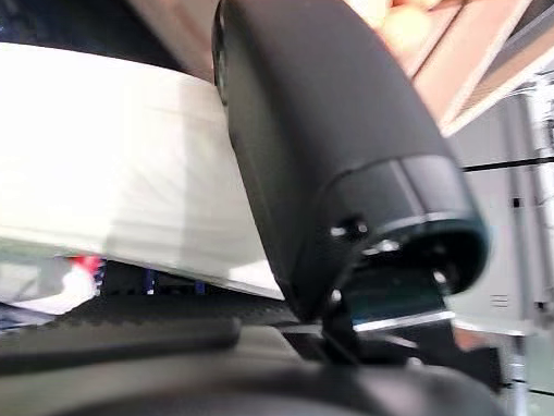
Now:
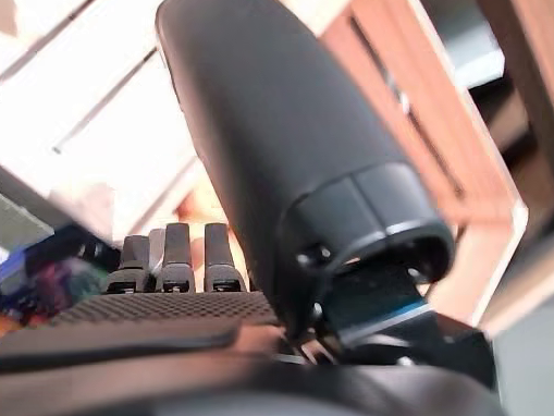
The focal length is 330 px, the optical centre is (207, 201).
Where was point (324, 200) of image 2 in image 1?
moved
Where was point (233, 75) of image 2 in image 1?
moved
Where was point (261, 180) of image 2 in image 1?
on the gripper
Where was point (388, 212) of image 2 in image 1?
moved
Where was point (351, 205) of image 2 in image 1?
moved
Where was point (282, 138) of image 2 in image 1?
moved
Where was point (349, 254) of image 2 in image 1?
on the gripper
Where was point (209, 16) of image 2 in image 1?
moved
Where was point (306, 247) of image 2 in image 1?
on the gripper
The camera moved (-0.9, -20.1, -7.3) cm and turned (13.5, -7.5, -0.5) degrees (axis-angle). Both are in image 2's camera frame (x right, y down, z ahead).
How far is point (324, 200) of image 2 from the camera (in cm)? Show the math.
Same point in image 1: it moved, so can't triangulate
Depth by eye ≈ 5.2 cm
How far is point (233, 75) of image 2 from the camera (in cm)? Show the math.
Same point in image 1: it moved, so can't triangulate
Depth by eye ≈ 6.9 cm
